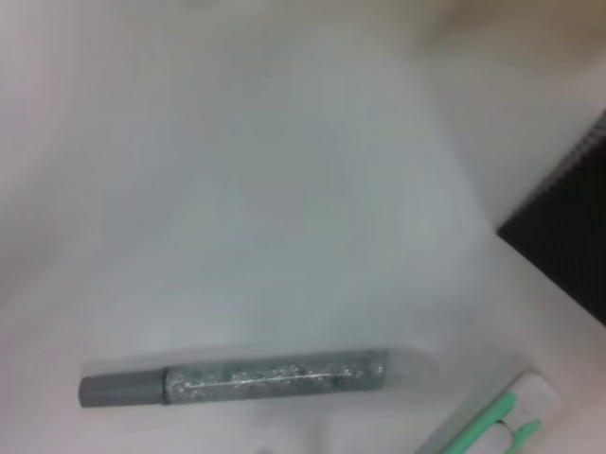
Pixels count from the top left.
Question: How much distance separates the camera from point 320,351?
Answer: around 0.219 metres

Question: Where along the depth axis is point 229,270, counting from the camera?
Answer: around 0.229 metres

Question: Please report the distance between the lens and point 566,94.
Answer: around 0.235 metres

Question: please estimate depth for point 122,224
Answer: around 0.236 metres

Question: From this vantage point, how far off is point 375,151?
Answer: around 0.235 metres

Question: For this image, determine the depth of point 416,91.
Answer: around 0.240 metres

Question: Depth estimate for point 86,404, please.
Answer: around 0.212 metres

